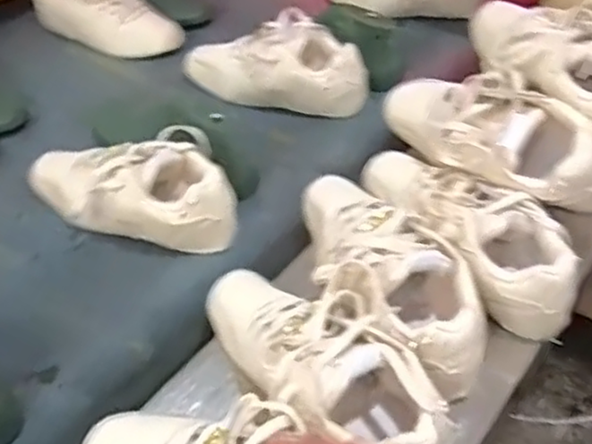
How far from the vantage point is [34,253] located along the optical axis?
0.814 metres

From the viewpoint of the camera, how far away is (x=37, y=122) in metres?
0.984

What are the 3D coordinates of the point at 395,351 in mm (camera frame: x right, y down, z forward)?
(75, 97, 529)

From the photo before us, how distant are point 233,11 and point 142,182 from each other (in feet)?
1.852

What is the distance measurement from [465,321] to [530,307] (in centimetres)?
7.8

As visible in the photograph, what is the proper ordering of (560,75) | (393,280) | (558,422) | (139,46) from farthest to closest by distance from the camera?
1. (558,422)
2. (139,46)
3. (560,75)
4. (393,280)

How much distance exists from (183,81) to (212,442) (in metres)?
0.665

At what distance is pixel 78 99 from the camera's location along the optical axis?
100.5cm

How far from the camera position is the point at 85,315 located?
75.1cm

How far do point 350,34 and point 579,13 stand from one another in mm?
344

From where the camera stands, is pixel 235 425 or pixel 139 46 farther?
pixel 139 46

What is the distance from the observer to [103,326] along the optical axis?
2.418ft

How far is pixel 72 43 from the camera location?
3.551 feet

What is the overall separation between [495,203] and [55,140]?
1.975 ft

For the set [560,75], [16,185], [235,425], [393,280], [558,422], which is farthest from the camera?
[558,422]

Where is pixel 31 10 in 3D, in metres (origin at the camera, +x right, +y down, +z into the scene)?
(-0.437, -0.352, 1.177)

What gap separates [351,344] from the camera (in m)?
0.532

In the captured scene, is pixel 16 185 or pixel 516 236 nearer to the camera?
pixel 516 236

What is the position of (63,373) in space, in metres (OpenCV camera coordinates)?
(-0.223, 0.145, 0.701)

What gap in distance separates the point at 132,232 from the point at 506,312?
0.395 metres

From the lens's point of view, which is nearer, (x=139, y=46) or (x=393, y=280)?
(x=393, y=280)

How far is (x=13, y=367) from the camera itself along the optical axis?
2.342ft

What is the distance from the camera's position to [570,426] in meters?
1.479
